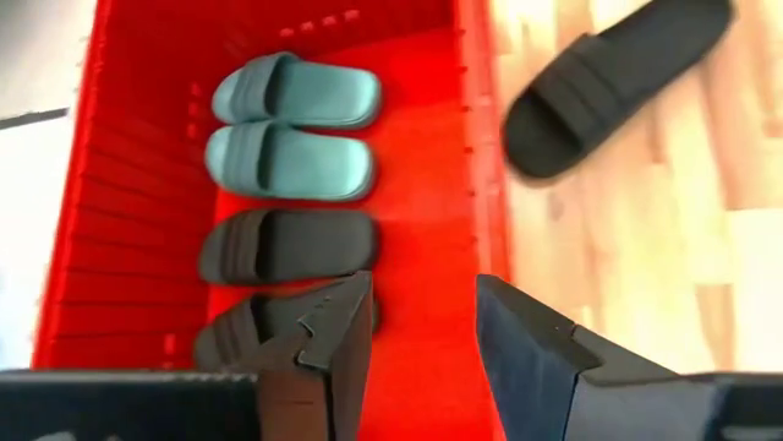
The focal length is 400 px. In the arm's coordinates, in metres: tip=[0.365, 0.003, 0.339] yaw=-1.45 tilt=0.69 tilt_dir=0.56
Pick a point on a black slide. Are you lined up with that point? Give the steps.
Black slide: pixel (618, 65)
Going straight down, the gripper lands at: (512, 321)
Gap right in the picture ≈ 0.124 m
Gap up in the picture ≈ 0.239 m
Picture right, in the arm's axes = (cos(yaw), sin(yaw)) = (cos(-1.45), sin(-1.45)) = (0.121, -0.993)
Picture up, in the arm's axes = (-sin(yaw), cos(yaw)) = (0.993, 0.121)
Move = gap right · picture right + gap up · picture up = 0.124 · (0.121, -0.993) + 0.239 · (0.993, 0.121) = (0.252, -0.094) m
Target = tip + move = (0.365, 0.003) + (0.252, -0.094) = (0.617, -0.091) m
Length of the move = √(0.252² + (-0.094)²) = 0.269 m
Lined up (within 0.02 m)? 0.269 ≥ 0.02, so no
